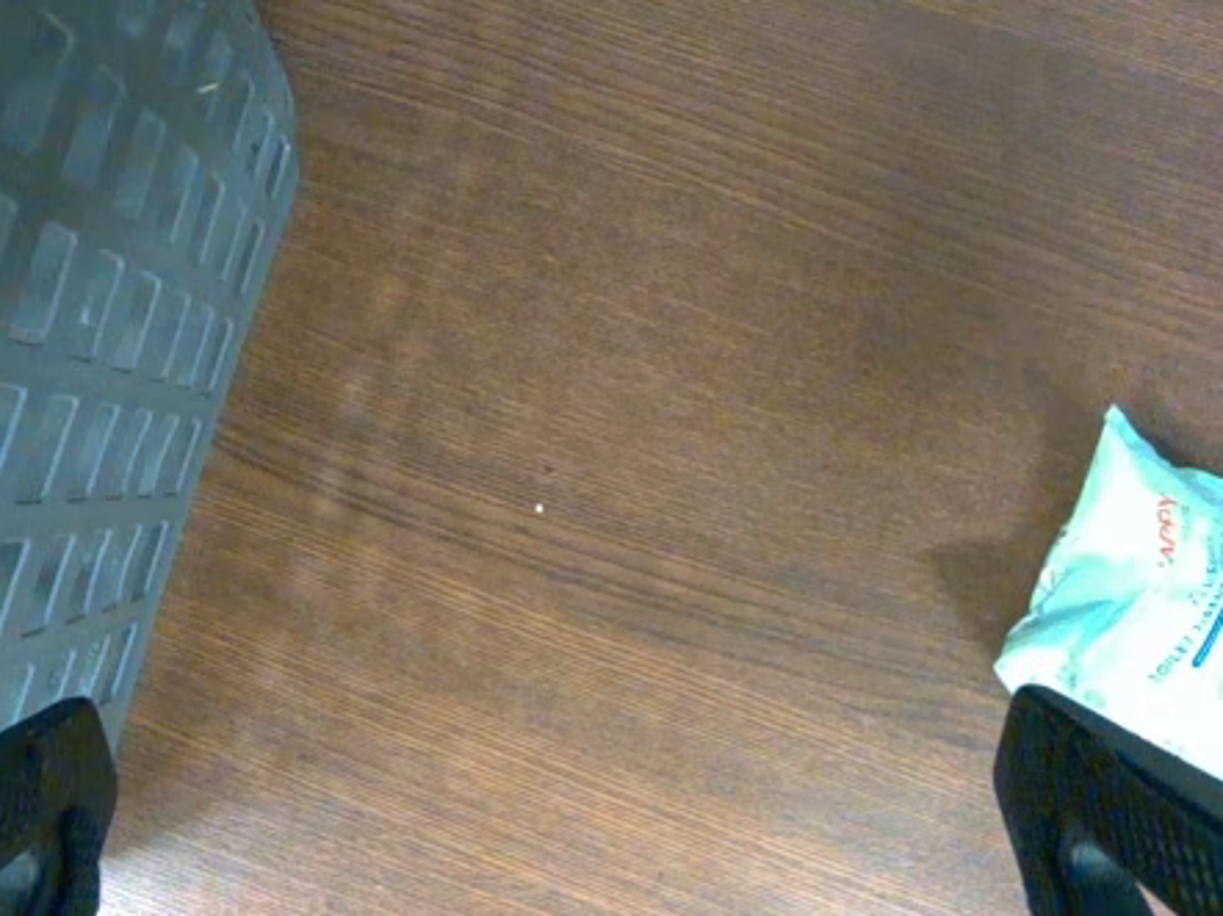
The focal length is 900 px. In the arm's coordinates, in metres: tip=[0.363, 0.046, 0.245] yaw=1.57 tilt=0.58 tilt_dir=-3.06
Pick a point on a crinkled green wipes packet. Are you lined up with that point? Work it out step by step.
Crinkled green wipes packet: pixel (1171, 557)
Spot straight below the gripper: (596, 594)
Gap right in the image: about 0.196 m
Gap up in the image: about 0.017 m
Image right, in the arm's axes = (cos(yaw), sin(yaw)) = (cos(1.57), sin(1.57)) = (0.001, 1.000)
Image up, in the arm's axes = (-sin(yaw), cos(yaw)) = (-1.000, 0.001)
Move = gap right * image right + gap up * image up = 0.196 * (0.001, 1.000) + 0.017 * (-1.000, 0.001) = (-0.017, 0.196) m
Goal = tip + move = (0.363, 0.046) + (-0.017, 0.196) = (0.346, 0.242) m
Length of the move = sqrt((-0.017)^2 + 0.196^2) = 0.197 m
Lined up (within 0.02 m)? 0.197 >= 0.02, so no
